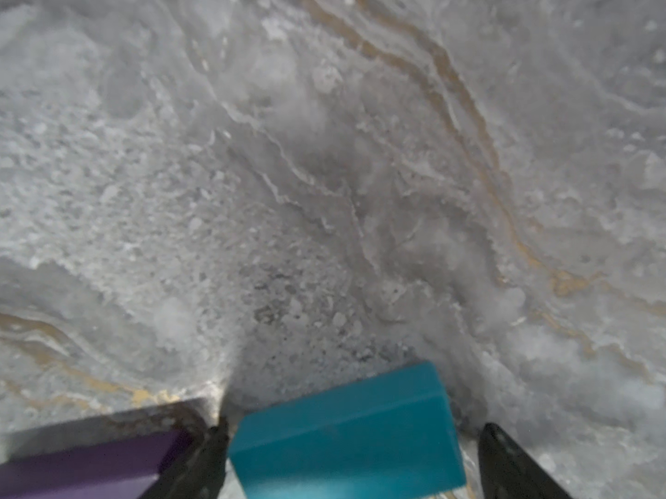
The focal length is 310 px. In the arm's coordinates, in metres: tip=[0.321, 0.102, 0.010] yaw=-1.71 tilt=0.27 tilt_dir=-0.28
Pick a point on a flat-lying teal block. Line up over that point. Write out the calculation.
Flat-lying teal block: pixel (349, 450)
Spot straight below the gripper: (358, 444)
Offset right in the image ≈ -0.003 m
Offset up in the image ≈ 0.008 m
Image right, in the arm's axes = (cos(yaw), sin(yaw)) = (cos(-1.71), sin(-1.71)) = (-0.139, -0.990)
Image up, in the arm's axes = (-sin(yaw), cos(yaw)) = (0.990, -0.139)
Move = offset right × image right + offset up × image up = -0.003 × (-0.139, -0.990) + 0.008 × (0.990, -0.139) = (0.008, 0.002) m
Goal = tip + move = (0.321, 0.102) + (0.008, 0.002) = (0.329, 0.104) m
Length of the move = √(0.008² + 0.002²) = 0.008 m
Lined up before moving (within 0.02 m)? 0.008 < 0.02, so yes
